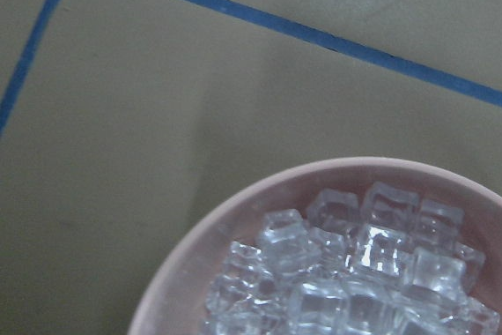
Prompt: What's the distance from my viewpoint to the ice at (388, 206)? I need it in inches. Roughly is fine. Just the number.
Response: 8

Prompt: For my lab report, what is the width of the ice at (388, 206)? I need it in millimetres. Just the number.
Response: 27

